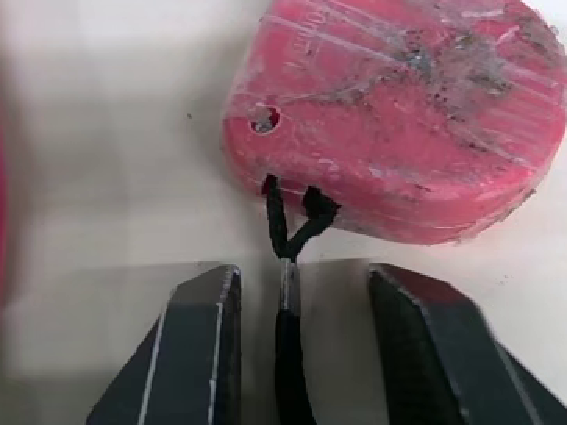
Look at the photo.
please estimate depth for the red tape measure seen at x=408, y=110
I need it in centimeters.
10.4

At what distance from the camera does the spot at x=8, y=16 appear (centimeters)?
12.3

What depth would a depth sensor at the camera report for the spot at x=550, y=149 (centimeters)?
10.3

Determine the additional camera distance of the spot at x=39, y=50 over the spot at x=355, y=361. I need it in centimeters.
2.2

